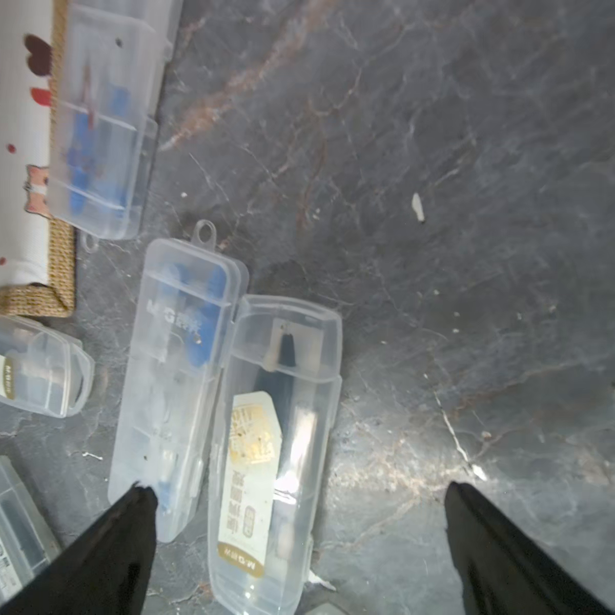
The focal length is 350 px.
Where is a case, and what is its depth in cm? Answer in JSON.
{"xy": [193, 283], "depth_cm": 13.7}
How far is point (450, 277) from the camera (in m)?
0.12
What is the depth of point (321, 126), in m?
0.13
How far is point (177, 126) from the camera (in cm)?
14.9
